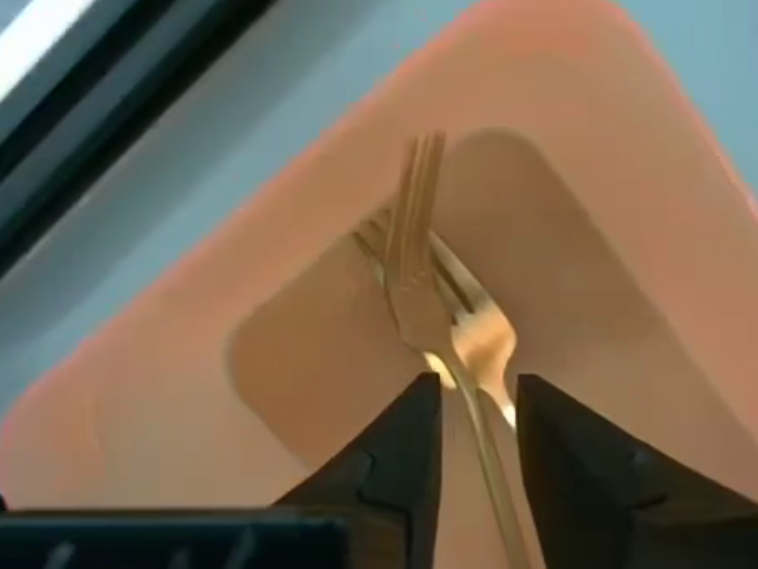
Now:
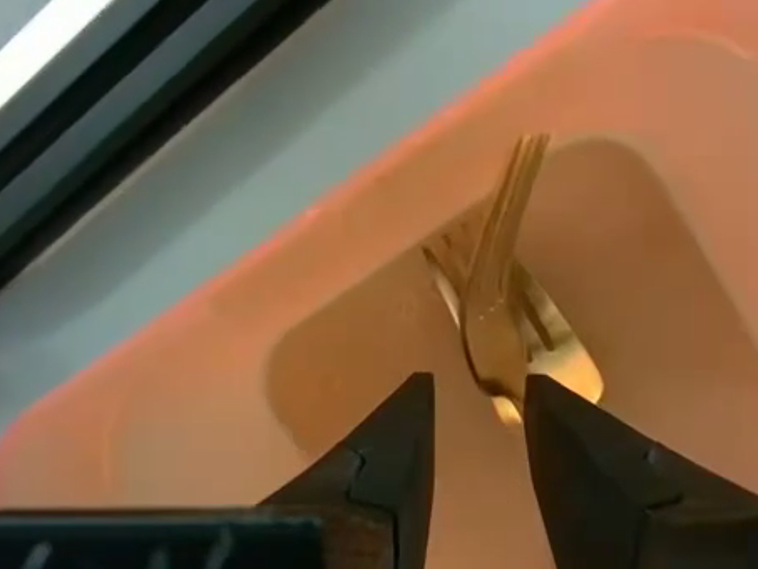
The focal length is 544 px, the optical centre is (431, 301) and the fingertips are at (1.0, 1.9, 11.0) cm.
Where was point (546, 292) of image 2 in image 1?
[459, 260]
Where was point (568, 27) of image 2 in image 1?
[454, 33]
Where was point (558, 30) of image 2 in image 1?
[446, 36]
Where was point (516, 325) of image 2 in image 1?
[440, 294]
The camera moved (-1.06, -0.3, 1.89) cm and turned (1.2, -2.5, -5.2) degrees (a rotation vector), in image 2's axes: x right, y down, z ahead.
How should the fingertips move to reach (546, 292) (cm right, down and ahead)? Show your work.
Same point in image 1: (459, 260)
Lens distortion: small
Without the rotation = (459, 260) rotated by (-1.2, 2.5, 5.2) degrees = (486, 275)
Shift in x = 486 − 546 = -60 px
Pixels from centre = 486 − 431 = 55 px
Depth = (focal length × move right − pixels from centre × move ahead) ÷ shift = (544 × (-1.06) − 55 × 1.89) ÷ (-60) = (-576.64 − 103.95) ÷ (-60) = -680.59 ÷ (-60) = 11.3 cm
Right of the camera = (x − centre x) × depth ÷ focal length = (546 − 431) × 11.3 ÷ 544 = 2.4 cm
Down from the camera = (y − centre y) × depth ÷ focal length = (292 − 301) × 11.3 ÷ 544 = -0.2 cm
Offset = (right, down, depth) − fingertips = (2.4, -0.2, 11.3) − (1.0, 1.9, 11.0) = (1.4, -2.1, 0.3) cm
Between the fingers? no
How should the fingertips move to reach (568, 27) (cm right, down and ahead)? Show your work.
Same point in image 1: (454, 33)
Lens distortion: small
Without the rotation = (454, 33) rotated by (-1.2, 2.5, 5.2) degrees = (501, 50)
Shift in x = 501 − 568 = -67 px
Pixels from centre = 501 − 431 = 70 px
Depth = (focal length × move right − pixels from centre × move ahead) ÷ shift = (544 × (-1.06) − 70 × 1.89) ÷ (-67) = (-576.64 − 132.3) ÷ (-67) = -708.94 ÷ (-67) = 10.6 cm
Right of the camera = (x − centre x) × depth ÷ focal length = (568 − 431) × 10.6 ÷ 544 = 2.7 cm
Down from the camera = (y − centre y) × depth ÷ focal length = (27 − 301) × 10.6 ÷ 544 = -5.3 cm
Offset = (right, down, depth) − fingertips = (2.7, -5.3, 10.6) − (1.0, 1.9, 11.0) = (1.7, -7.2, -0.4) cm
Between the fingers? no
